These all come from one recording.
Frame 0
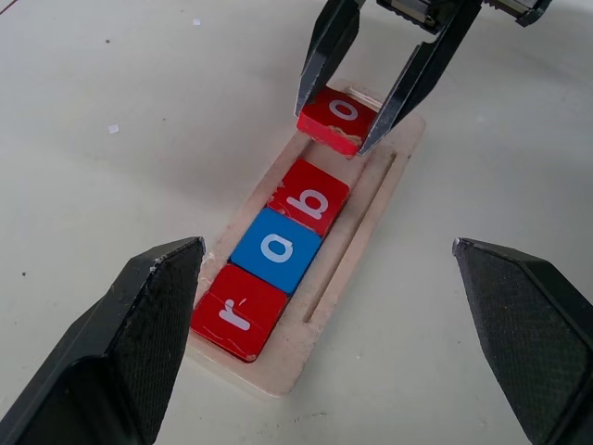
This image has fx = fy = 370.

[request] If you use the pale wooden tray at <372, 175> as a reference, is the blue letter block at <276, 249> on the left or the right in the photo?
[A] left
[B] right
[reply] [A] left
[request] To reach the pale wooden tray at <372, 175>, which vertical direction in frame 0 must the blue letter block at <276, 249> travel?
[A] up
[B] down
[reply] [A] up
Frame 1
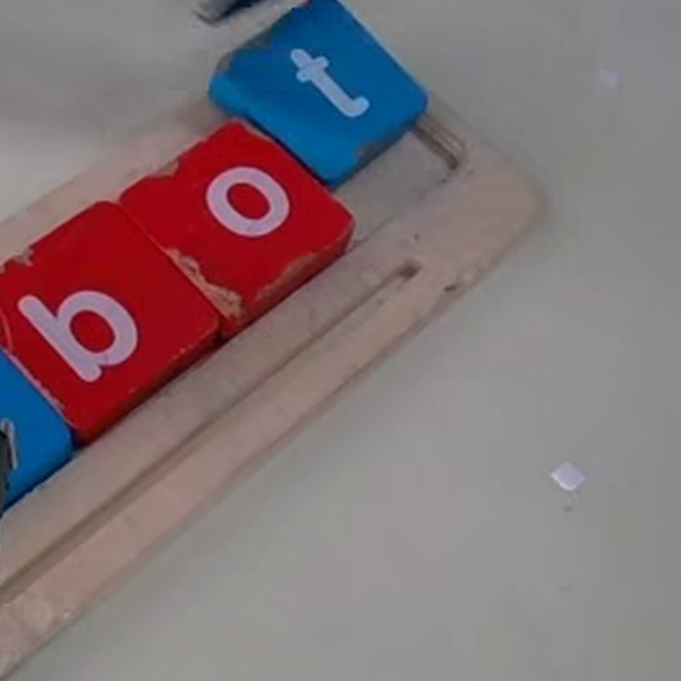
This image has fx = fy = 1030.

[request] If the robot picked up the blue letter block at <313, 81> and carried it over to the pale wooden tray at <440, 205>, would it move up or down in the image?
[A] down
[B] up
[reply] [A] down
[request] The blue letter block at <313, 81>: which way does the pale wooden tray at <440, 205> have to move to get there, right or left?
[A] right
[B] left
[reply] [B] left
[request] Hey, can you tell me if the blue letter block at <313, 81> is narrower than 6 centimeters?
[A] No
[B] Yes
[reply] [B] Yes
